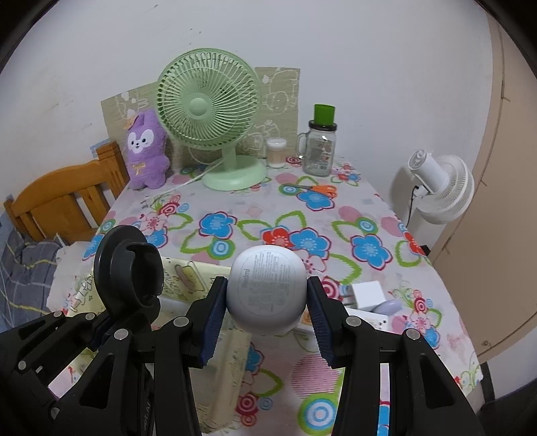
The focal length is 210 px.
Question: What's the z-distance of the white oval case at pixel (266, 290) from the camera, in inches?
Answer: 4.1

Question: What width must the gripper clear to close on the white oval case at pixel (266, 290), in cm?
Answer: 4.3

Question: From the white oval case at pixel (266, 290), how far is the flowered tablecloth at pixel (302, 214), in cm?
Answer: 31.3

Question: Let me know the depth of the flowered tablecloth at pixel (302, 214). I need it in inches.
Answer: 15.9

